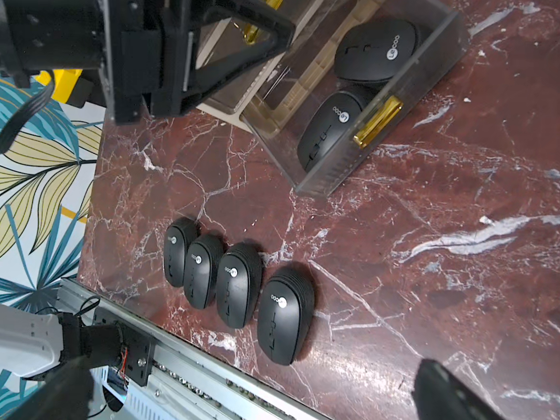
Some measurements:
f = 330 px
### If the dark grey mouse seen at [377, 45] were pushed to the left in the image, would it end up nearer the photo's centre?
yes

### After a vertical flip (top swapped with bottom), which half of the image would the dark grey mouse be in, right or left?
right

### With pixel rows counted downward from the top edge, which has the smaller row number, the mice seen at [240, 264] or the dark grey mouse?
the dark grey mouse

